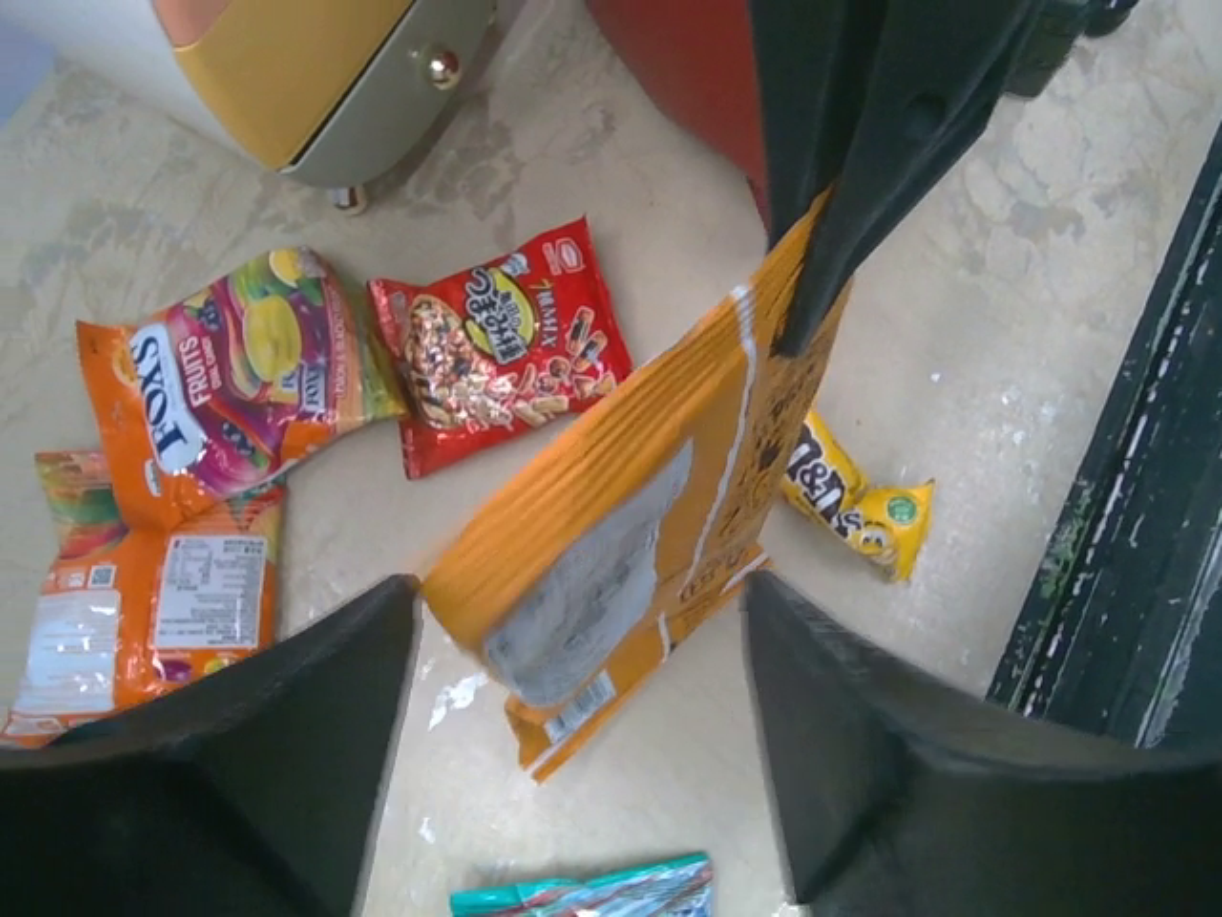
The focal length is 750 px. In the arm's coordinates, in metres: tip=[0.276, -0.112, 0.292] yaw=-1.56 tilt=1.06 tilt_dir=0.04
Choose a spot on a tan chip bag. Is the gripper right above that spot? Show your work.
Tan chip bag: pixel (617, 543)
Where the gripper would land: (588, 596)
Error right in the image ≈ 0.007 m
Error up in the image ≈ 0.012 m
Image right, in the arm's axes = (cos(yaw), sin(yaw)) = (cos(-1.56), sin(-1.56)) = (0.011, -1.000)
Image up, in the arm's axes = (-sin(yaw), cos(yaw)) = (1.000, 0.011)
Move = error right × image right + error up × image up = 0.007 × (0.011, -1.000) + 0.012 × (1.000, 0.011) = (0.012, -0.007) m
New position = tip + move = (0.276, -0.112) + (0.012, -0.007) = (0.288, -0.119) m
Length of the move = √(0.012² + (-0.007)²) = 0.014 m
Lined up (within 0.02 m)? 0.014 < 0.02, so yes
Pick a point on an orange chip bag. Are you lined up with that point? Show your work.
Orange chip bag: pixel (146, 610)
Where the gripper would land: (588, 596)
Error right in the image ≈ -0.247 m
Error up in the image ≈ 0.004 m
Image right, in the arm's axes = (cos(yaw), sin(yaw)) = (cos(-1.56), sin(-1.56)) = (0.011, -1.000)
Image up, in the arm's axes = (-sin(yaw), cos(yaw)) = (1.000, 0.011)
Move = error right × image right + error up × image up = -0.247 × (0.011, -1.000) + 0.004 × (1.000, 0.011) = (0.001, 0.247) m
New position = tip + move = (0.276, -0.112) + (0.001, 0.247) = (0.277, 0.135) m
Length of the move = √(0.001² + 0.247²) = 0.247 m
Lined up (within 0.02 m)? 0.247 ≥ 0.02, so no
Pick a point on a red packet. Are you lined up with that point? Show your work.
Red packet: pixel (506, 344)
Where the gripper would land: (588, 596)
Error right in the image ≈ -0.062 m
Error up in the image ≈ 0.149 m
Image right, in the arm's axes = (cos(yaw), sin(yaw)) = (cos(-1.56), sin(-1.56)) = (0.011, -1.000)
Image up, in the arm's axes = (-sin(yaw), cos(yaw)) = (1.000, 0.011)
Move = error right × image right + error up × image up = -0.062 × (0.011, -1.000) + 0.149 × (1.000, 0.011) = (0.148, 0.064) m
New position = tip + move = (0.276, -0.112) + (0.148, 0.064) = (0.424, -0.048) m
Length of the move = √(0.148² + 0.064²) = 0.161 m
Lined up (within 0.02 m)? 0.161 ≥ 0.02, so no
